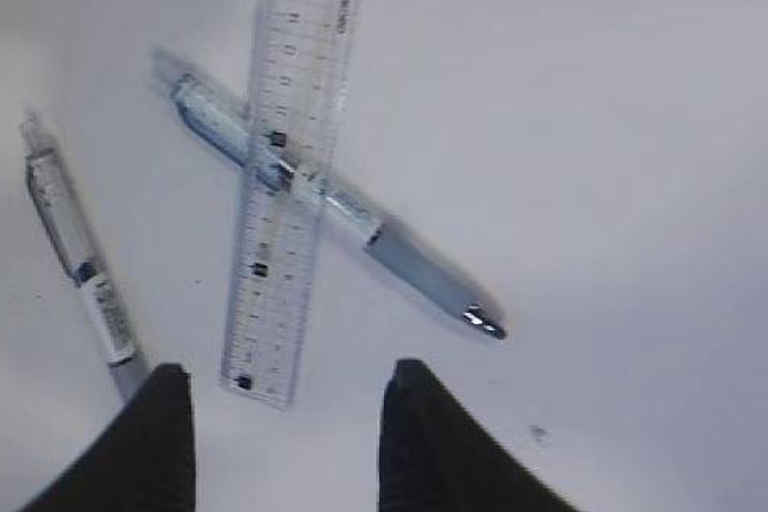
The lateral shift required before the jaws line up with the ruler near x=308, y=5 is 1.2 cm to the right.
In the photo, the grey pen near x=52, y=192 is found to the left of the gripper.
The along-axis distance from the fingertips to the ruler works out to 15.6 cm.
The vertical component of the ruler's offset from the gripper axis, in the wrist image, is 3.3 cm up.
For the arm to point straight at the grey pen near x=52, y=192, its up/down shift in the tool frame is 3.5 cm down.
